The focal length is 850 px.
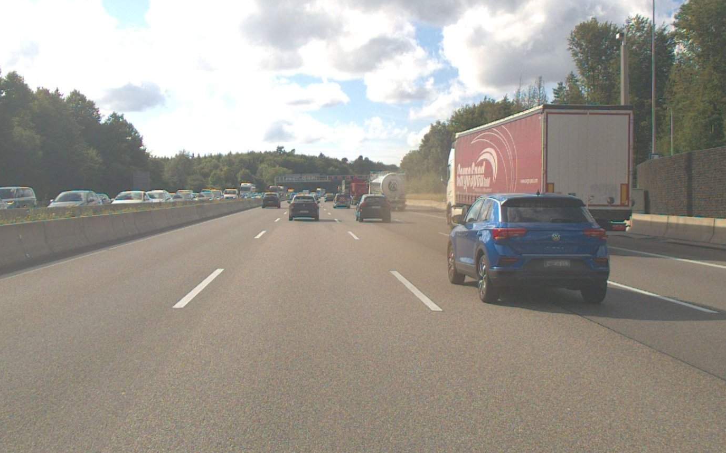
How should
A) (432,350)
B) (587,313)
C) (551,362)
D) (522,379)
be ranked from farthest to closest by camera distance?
1. (587,313)
2. (432,350)
3. (551,362)
4. (522,379)

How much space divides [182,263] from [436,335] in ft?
32.9

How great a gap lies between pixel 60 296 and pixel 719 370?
29.4 ft

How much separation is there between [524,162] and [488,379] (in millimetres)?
19676

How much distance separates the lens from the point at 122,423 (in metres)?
5.63

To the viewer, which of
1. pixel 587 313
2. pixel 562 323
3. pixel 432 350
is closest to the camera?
pixel 432 350

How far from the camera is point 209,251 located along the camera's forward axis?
22354 millimetres

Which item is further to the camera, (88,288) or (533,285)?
(88,288)

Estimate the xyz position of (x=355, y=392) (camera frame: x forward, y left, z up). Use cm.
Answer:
(671, 6, -124)

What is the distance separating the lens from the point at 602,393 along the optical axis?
22.2ft

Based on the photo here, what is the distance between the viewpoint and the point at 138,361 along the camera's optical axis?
303 inches

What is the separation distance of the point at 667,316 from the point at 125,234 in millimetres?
20388

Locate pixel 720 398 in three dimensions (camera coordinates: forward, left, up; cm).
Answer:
(670, -274, -125)

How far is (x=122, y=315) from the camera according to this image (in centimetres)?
1070

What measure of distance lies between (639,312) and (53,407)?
7.80 metres

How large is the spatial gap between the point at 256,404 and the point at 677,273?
13065 mm

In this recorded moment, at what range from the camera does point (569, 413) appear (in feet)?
20.2

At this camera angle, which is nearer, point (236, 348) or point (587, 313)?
point (236, 348)

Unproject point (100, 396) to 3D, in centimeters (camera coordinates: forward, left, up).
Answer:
(641, 198, -122)

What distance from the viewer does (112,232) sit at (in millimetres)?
26314

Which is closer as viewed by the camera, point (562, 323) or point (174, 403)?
point (174, 403)

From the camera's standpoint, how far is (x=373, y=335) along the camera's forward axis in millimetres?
9321

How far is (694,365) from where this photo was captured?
802 cm
